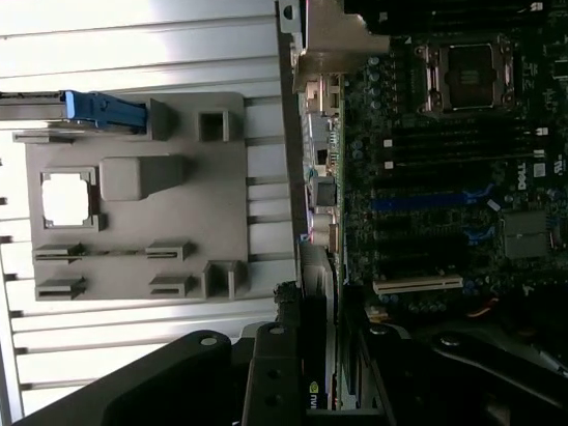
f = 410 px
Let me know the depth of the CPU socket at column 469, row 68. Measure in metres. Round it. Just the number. 0.39
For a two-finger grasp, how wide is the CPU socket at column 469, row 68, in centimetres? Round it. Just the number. 8
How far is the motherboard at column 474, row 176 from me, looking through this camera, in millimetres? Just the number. 398
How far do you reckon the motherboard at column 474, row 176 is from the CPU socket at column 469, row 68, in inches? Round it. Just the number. 4
